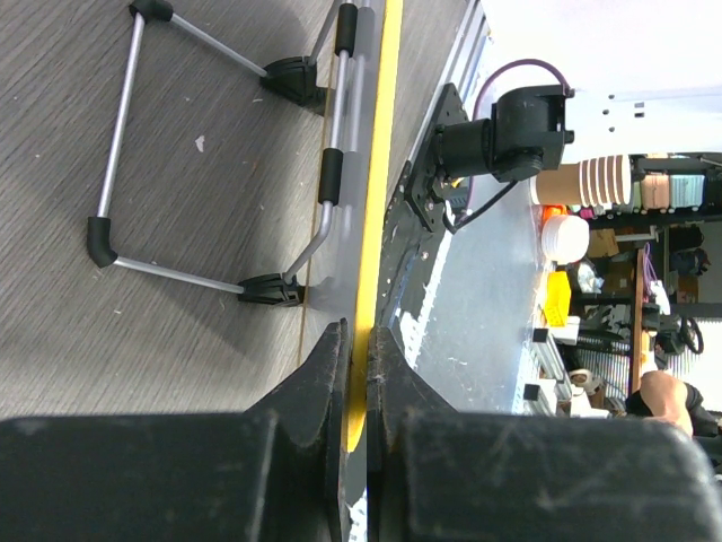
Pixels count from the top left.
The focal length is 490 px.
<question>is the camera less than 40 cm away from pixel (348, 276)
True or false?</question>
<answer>True.</answer>
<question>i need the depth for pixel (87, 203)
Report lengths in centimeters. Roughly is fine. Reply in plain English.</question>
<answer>Pixel (87, 203) appears at a camera distance of 25 cm.</answer>
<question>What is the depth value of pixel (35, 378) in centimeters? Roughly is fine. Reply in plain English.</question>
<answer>The camera sees pixel (35, 378) at a depth of 23 cm.</answer>
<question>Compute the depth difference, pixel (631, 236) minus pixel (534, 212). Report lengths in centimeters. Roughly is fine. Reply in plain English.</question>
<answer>Subtracting the depth of pixel (534, 212) from that of pixel (631, 236) gives 212 cm.</answer>
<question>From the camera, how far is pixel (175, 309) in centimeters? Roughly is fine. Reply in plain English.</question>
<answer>The depth of pixel (175, 309) is 29 cm.</answer>
